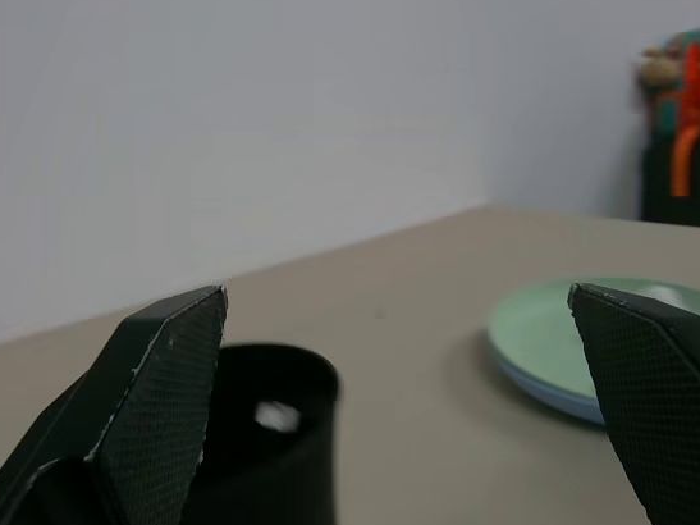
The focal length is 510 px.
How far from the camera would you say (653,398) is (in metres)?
0.07

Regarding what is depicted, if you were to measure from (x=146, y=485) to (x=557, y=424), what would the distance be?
287 millimetres

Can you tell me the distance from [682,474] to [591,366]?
0.095 ft

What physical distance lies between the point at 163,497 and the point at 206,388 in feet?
0.07

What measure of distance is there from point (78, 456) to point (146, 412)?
11mm

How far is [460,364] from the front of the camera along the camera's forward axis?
38.6 centimetres

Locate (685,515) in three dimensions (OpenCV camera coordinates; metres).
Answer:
(0.047, 0.035, 0.069)

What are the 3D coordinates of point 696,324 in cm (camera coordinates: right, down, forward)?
(5.2, 0.9, 7.3)

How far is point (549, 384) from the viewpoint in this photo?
30.2cm

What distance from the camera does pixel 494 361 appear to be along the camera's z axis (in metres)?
0.38

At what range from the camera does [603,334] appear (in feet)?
0.30

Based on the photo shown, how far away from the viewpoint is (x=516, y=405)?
12.77 inches

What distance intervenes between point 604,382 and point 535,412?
0.24 metres

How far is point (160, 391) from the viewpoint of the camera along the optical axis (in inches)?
2.75

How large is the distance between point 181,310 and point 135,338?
0.01m

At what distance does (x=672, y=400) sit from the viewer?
70 millimetres

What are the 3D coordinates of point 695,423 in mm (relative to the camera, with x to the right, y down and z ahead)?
(46, 22, 66)

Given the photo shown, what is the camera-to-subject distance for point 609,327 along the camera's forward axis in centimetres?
8.8
